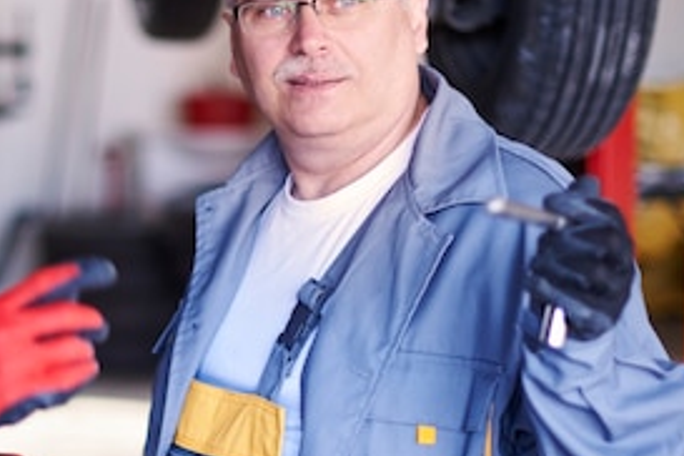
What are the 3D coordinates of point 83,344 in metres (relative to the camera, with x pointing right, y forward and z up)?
(-0.20, 1.20, -0.09)

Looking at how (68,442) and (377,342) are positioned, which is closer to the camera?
(377,342)

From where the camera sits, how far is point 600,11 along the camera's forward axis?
261cm

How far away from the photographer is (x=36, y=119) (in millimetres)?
8542

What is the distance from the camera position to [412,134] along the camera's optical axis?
181 cm

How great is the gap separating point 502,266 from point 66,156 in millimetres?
7198

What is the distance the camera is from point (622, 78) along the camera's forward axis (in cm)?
271

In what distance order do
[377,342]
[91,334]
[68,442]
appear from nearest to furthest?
1. [91,334]
2. [377,342]
3. [68,442]

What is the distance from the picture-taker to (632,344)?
153 cm

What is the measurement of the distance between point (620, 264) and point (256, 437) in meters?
0.47

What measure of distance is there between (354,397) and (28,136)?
23.7 ft

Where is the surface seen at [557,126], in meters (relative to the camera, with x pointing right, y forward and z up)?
(0.37, 2.72, 0.17)

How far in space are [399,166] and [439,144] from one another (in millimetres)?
90

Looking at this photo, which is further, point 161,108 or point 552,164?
point 161,108

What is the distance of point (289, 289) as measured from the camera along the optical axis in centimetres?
179

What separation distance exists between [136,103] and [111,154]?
324 mm

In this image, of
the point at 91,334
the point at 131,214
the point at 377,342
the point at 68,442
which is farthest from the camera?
the point at 131,214

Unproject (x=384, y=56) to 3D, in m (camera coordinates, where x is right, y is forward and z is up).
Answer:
(0.05, 1.75, 0.19)

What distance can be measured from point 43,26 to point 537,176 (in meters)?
7.13

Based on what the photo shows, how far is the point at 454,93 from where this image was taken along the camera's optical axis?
1781 mm

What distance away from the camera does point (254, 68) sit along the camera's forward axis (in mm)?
1801

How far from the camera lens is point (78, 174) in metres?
8.62

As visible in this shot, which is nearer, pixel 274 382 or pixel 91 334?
pixel 91 334
